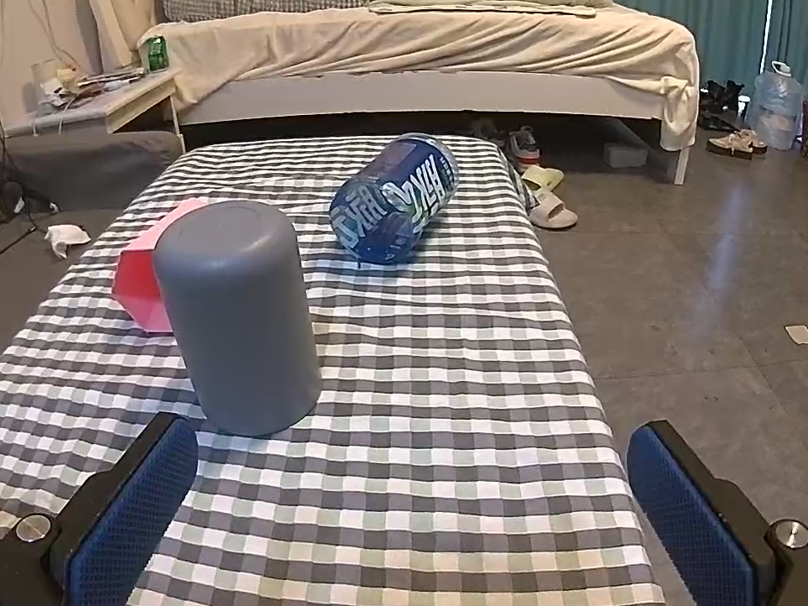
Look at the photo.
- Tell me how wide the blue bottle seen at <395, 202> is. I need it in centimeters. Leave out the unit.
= 6.1
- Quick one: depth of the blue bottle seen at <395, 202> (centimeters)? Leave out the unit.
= 34.7
